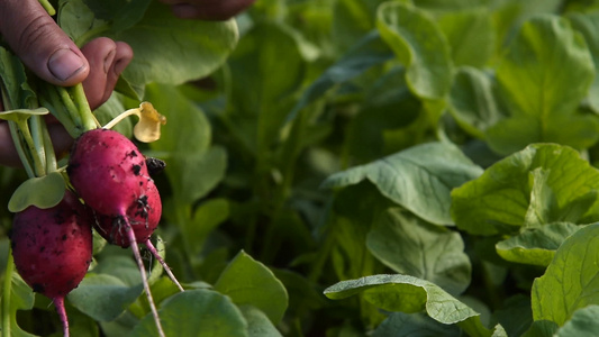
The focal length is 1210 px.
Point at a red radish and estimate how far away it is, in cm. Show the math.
Location: (107, 171)
Opposite edges: (84, 133), (128, 207)
Apparent span = sqrt((128 - 84)^2 + (207 - 133)^2) = 86 px
True span ≈ 3.3 cm
Distance = focal length * true span / apparent span = 1210 * 3.3 / 86 = 46.4 cm
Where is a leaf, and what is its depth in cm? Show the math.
Location: (416, 179)
Opposite edges: (323, 183), (481, 172)
Apparent span = sqrt((481 - 323)^2 + (183 - 172)^2) = 158 px
True span ≈ 8.1 cm
Distance = focal length * true span / apparent span = 1210 * 8.1 / 158 = 62.0 cm
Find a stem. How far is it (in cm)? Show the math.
Location: (32, 148)
Opposite edges: (21, 120), (42, 175)
Apparent span = sqrt((42 - 21)^2 + (175 - 120)^2) = 59 px
True span ≈ 2.3 cm
Distance = focal length * true span / apparent span = 1210 * 2.3 / 59 = 47.2 cm
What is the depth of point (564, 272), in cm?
49.5
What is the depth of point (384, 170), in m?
0.62
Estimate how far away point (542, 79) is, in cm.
68.8
